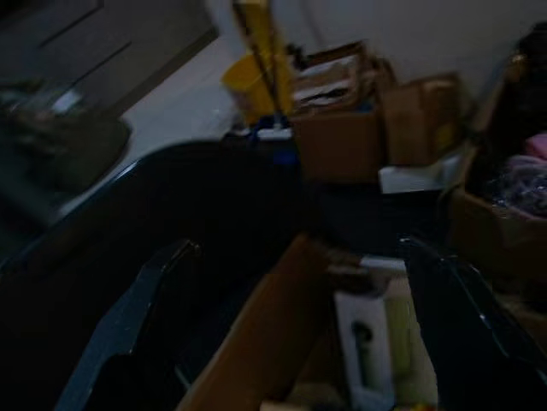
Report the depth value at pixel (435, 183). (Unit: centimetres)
99.1
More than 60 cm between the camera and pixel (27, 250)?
no
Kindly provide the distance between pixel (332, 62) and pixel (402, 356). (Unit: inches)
35.4
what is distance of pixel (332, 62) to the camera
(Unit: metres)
1.055
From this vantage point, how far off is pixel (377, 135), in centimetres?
100.8
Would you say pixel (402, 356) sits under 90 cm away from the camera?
yes
